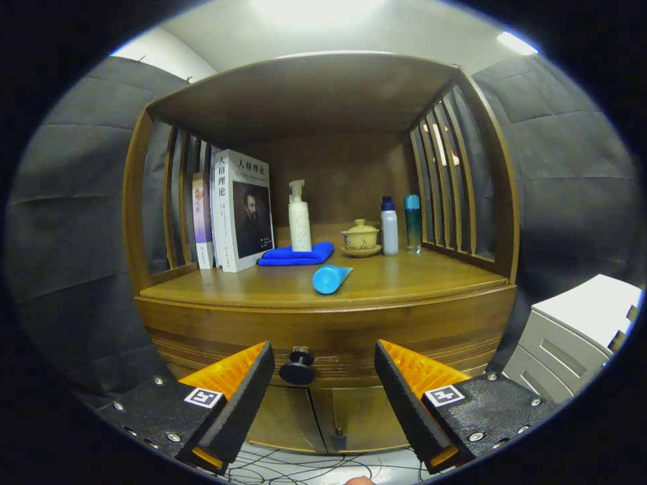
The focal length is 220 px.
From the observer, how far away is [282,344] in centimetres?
20.6

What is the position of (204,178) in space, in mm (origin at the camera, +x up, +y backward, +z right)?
(159, -401, -250)

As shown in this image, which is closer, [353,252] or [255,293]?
[255,293]

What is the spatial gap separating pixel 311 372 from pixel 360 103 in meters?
0.502

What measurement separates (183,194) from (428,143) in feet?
1.742

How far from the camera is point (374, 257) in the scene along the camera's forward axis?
425mm

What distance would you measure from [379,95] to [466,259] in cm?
37.5

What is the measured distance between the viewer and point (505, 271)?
0.203 m

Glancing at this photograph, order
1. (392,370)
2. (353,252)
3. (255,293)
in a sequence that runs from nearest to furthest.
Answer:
(392,370), (255,293), (353,252)

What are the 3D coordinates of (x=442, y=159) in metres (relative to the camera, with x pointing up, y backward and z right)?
(0.192, -0.363, 0.235)

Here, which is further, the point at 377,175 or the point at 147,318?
the point at 377,175

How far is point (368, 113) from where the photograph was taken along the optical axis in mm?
401

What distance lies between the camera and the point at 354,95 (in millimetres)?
326

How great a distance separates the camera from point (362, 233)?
42.2 cm

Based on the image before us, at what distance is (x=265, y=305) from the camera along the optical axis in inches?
8.59

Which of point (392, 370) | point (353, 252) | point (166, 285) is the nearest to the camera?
point (392, 370)

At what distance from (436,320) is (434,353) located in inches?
2.00

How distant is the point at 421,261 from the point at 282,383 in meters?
0.303

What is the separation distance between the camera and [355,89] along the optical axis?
0.987 ft

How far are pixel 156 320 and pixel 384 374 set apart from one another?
0.297 metres

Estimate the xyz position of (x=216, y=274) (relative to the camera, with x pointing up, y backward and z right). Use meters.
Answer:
(-0.064, -0.358, -0.192)

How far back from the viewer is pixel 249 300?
0.225 metres

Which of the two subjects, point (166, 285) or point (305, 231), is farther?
point (305, 231)
